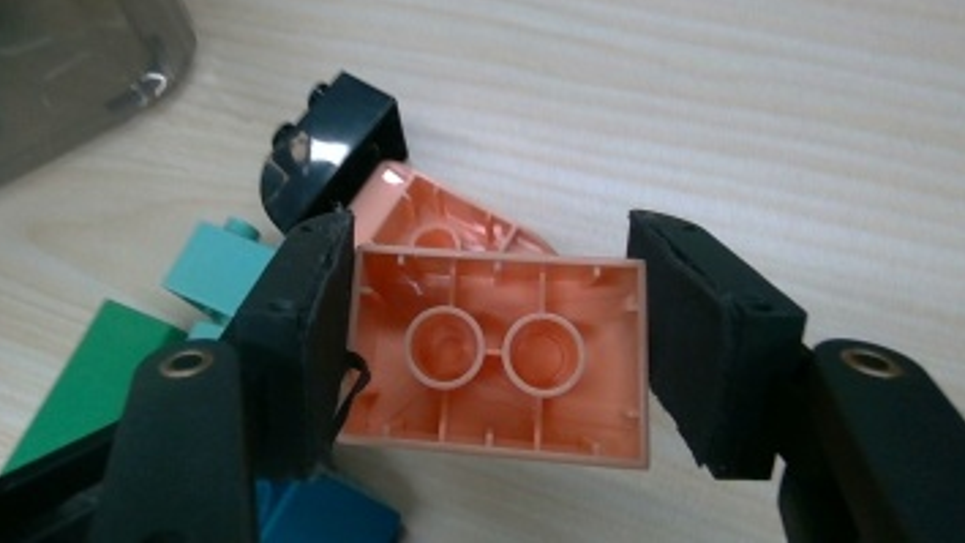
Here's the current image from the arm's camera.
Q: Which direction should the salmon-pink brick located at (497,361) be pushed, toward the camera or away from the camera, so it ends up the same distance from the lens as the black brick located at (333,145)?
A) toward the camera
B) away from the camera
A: B
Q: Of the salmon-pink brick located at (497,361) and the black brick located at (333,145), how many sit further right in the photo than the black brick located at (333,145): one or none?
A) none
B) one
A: B
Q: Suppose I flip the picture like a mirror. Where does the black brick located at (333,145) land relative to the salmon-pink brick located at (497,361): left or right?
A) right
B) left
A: A
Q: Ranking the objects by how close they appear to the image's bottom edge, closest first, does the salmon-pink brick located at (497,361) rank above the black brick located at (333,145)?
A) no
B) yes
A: B
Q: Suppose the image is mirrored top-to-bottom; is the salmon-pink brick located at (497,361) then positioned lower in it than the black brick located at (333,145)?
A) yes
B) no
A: B
